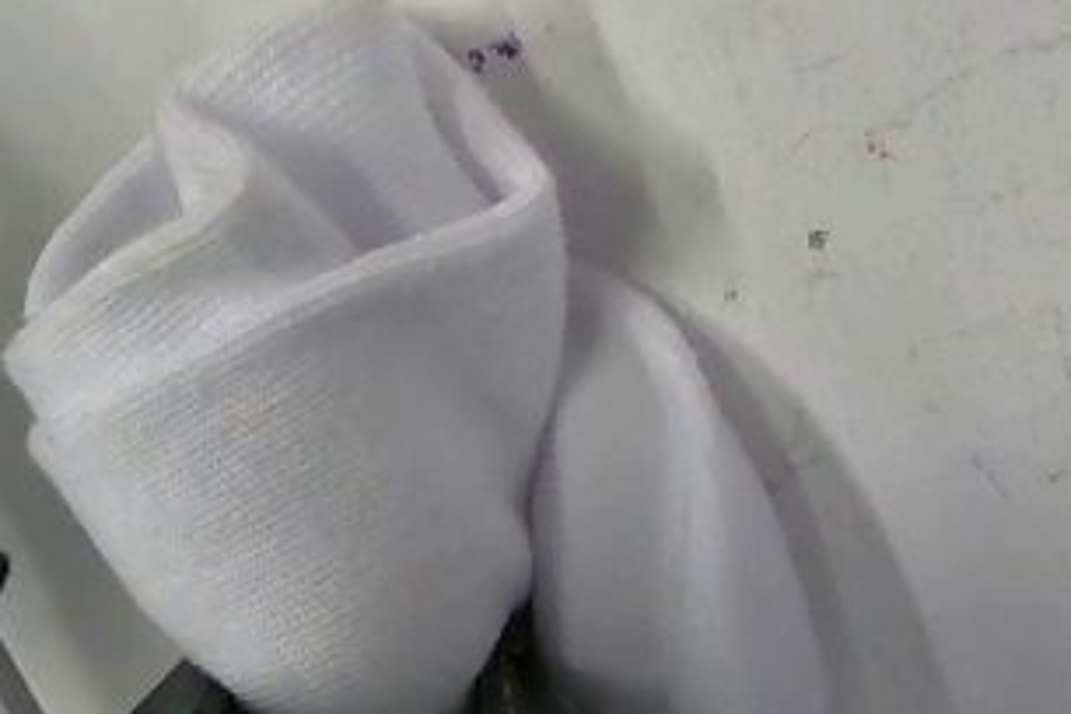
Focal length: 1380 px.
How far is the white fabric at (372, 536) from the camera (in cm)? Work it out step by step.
Physical size ≈ 5.1 cm
Edges: (172, 637), (698, 374)
Size in the image = √((698 − 172)² + (637 − 374)²) = 588 px
Depth = focal length × physical size / size in the image = 1380 × 5.1 / 588 = 12.0 cm
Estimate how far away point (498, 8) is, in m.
0.118
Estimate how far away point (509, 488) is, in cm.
12.2
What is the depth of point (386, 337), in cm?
11.0
